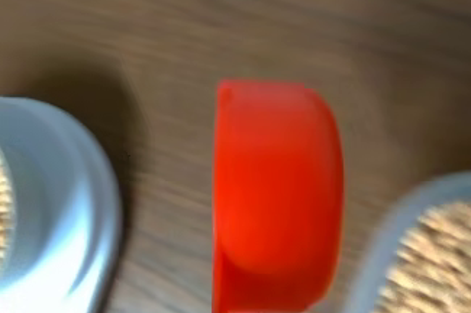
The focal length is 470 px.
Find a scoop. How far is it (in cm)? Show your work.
Position in the image: (277, 139)
Edges: (214, 231), (339, 234)
Span in the image = √((339 − 214)² + (234 − 231)²) = 125 px
True span ≈ 2.6 cm
Distance = focal length × true span / span in the image = 470 × 2.6 / 125 = 9.8 cm
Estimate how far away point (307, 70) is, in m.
0.27
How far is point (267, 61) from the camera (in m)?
0.28
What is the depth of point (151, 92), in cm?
29.7
